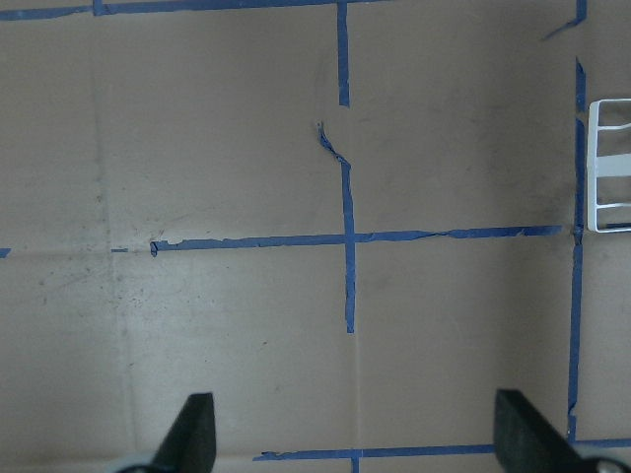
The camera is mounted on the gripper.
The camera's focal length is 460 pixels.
Give the 3D distance separating pixel [183, 142] and pixel [3, 97].
=> 18.7 centimetres
Find the distance between pixel [183, 142] and the camera.
=> 46.2 centimetres
what is distance of pixel [183, 226] to the camera
=> 47.1 centimetres
Need depth of pixel [586, 293] from the camera.
=> 47.9 centimetres
Distance from pixel [183, 226] to pixel [405, 225]?
=> 22.9 centimetres
What depth would a depth sensor at the camera report for pixel [125, 65]?
=> 45.3 centimetres
